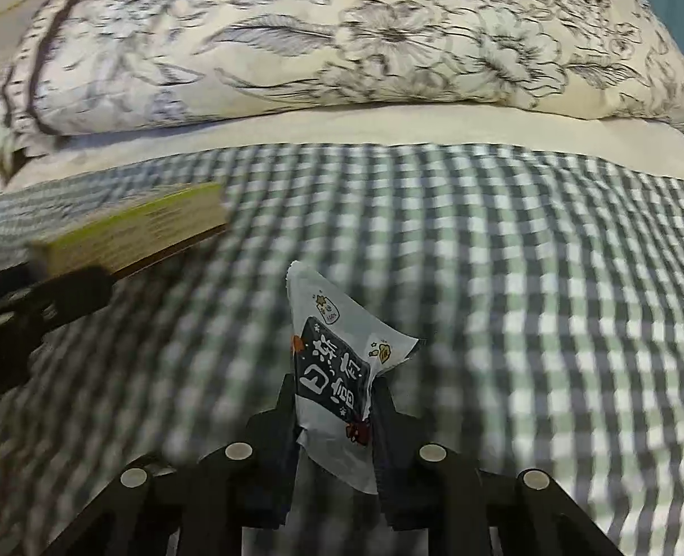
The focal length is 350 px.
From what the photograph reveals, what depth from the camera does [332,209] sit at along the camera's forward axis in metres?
0.21

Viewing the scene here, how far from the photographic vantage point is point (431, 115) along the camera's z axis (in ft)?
0.94

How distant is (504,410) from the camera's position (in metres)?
0.12

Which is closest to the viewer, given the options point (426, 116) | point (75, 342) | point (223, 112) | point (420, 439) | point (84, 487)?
point (420, 439)

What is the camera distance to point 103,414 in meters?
0.14

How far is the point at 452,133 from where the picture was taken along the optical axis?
264 millimetres

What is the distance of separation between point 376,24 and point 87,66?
1.058 feet

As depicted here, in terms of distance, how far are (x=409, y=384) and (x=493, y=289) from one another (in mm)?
63

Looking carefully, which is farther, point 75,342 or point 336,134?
point 336,134

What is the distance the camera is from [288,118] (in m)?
0.31

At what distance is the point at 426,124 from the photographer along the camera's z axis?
0.904 ft

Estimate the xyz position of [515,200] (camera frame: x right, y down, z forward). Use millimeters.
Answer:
(105, -48, 190)

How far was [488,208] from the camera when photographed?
19.1 cm

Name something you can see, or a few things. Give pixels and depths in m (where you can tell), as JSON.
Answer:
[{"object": "sachet", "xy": [335, 369], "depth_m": 0.107}, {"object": "box", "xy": [138, 233]}]

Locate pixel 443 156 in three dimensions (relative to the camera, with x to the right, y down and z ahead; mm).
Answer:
(72, -87, 230)

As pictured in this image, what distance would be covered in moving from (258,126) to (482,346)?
28.0 cm

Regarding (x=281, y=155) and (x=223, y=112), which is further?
(x=223, y=112)

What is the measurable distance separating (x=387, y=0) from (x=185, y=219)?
27.8 centimetres
